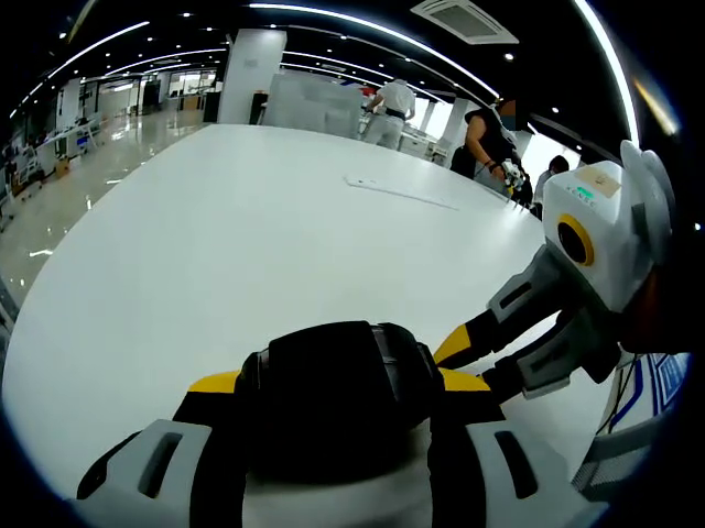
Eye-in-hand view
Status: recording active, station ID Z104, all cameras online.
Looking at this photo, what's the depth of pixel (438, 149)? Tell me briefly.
Somewhere near 4503 millimeters.
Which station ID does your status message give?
The station ID is Z104.
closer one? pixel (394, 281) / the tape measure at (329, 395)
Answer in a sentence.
The nearer one is the tape measure at (329, 395).
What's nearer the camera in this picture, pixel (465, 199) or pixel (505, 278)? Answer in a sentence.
The closer one is pixel (505, 278).
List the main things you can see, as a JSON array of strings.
["white table", "black object", "gripper fingers", "second gripper", "people", "ceiling lights", "pillar", "shiny floor"]
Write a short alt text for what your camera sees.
A fisheye view of a gripper holding a black object over a white table, with another gripper on the right and people in a large room behind.
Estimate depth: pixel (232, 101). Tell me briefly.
3350 millimeters.
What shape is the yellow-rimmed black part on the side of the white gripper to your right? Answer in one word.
Round
